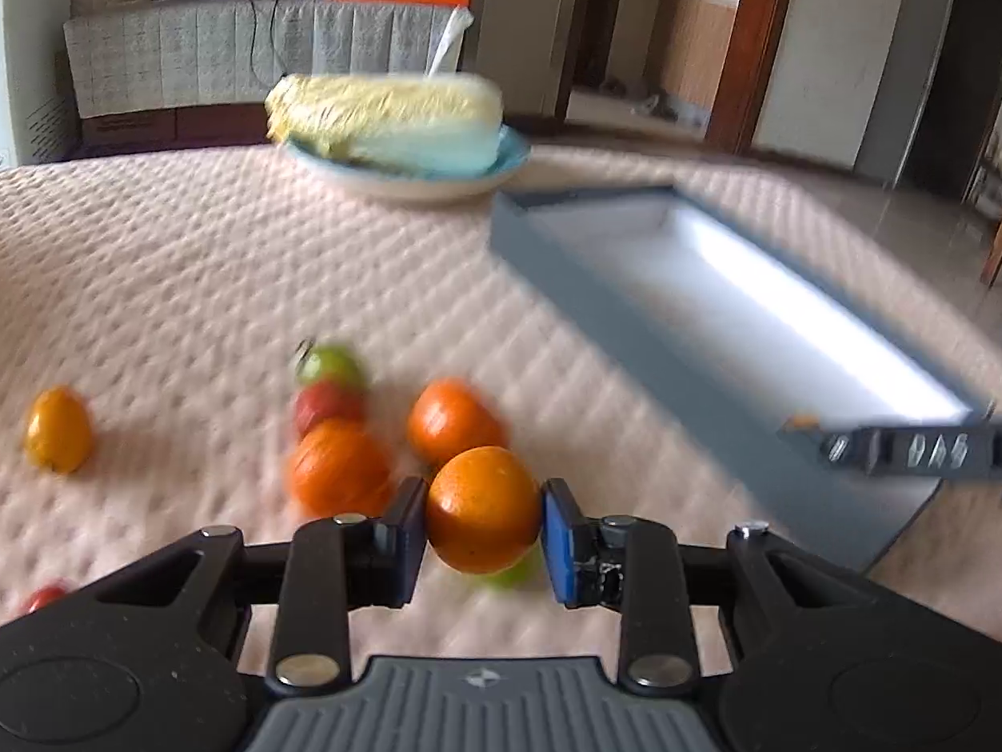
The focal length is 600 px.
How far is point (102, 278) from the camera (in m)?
0.31
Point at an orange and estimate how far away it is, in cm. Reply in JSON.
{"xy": [485, 499], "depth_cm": 13.5}
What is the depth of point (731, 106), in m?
2.49
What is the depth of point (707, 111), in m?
2.84
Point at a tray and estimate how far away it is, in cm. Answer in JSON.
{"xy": [728, 333], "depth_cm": 35.2}
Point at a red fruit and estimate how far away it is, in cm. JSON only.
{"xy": [329, 398], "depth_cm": 22.7}
